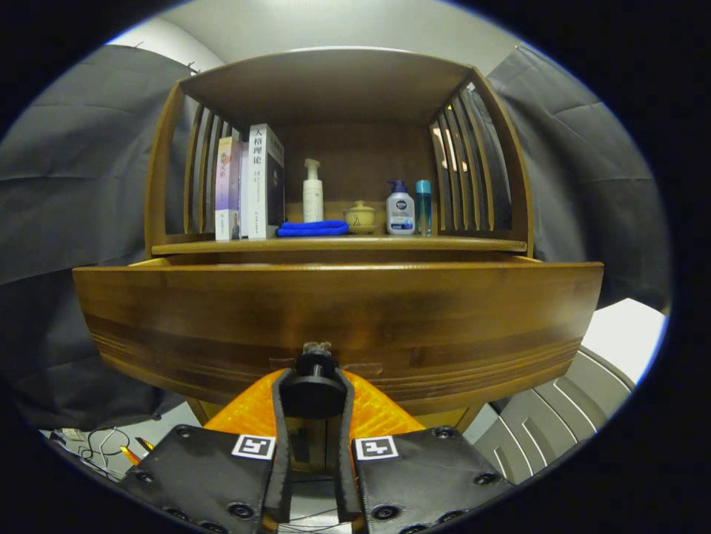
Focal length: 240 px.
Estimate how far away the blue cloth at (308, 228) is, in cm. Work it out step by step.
True size ≈ 13.5 cm
Endpoints: (277, 230), (348, 227)
Apparent size = √((348 − 277)² + (230 − 227)²) = 71 px
Distance = focal length × true size ÷ apparent size = 240 × 13.5 ÷ 71 = 45.6 cm
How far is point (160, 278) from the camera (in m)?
0.16
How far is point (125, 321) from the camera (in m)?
0.18
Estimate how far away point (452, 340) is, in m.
0.15
